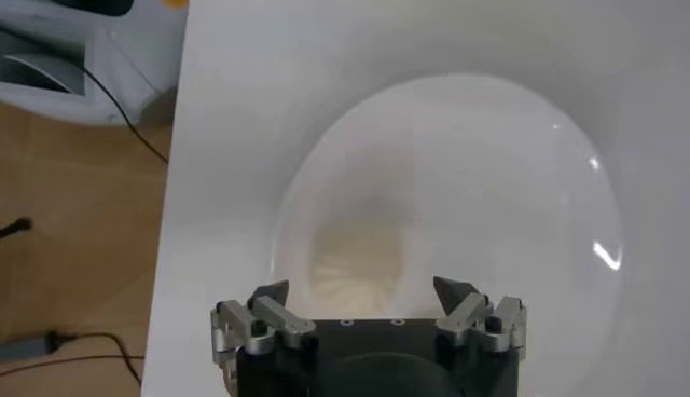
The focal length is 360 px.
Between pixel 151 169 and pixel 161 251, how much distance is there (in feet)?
2.764

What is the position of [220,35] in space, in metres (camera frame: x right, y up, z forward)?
(-0.102, 0.133, 0.282)

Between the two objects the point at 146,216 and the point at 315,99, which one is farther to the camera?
the point at 146,216

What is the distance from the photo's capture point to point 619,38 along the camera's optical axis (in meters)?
0.333

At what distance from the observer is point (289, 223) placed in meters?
0.284

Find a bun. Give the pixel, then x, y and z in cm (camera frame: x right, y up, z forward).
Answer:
(359, 264), at (0.9, -5.3, 30.4)

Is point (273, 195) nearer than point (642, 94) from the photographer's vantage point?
Yes

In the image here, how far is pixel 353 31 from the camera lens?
0.297 meters

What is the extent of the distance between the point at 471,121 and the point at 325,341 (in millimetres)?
226

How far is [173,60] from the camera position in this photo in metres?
0.768

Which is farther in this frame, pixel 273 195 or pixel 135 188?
pixel 135 188

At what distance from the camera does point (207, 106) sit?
0.285 m

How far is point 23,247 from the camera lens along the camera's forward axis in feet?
3.203

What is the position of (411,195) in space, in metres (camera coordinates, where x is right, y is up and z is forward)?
(0.054, 0.006, 0.309)

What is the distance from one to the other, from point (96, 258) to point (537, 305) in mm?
1122

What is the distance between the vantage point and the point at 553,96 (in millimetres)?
329

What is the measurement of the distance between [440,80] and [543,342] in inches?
10.24

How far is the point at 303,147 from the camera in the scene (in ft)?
0.979
